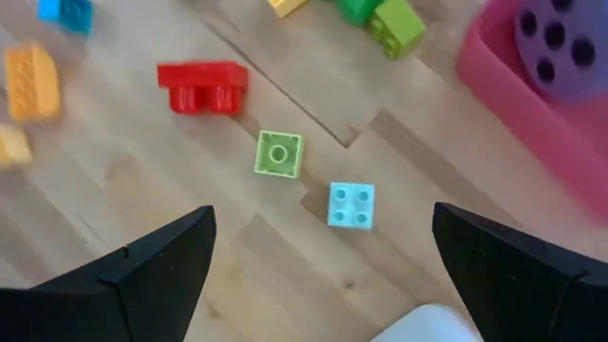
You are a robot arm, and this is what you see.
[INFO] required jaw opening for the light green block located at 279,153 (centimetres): 3
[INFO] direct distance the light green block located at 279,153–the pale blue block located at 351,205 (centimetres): 7
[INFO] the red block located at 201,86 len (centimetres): 6
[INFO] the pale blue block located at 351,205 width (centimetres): 3
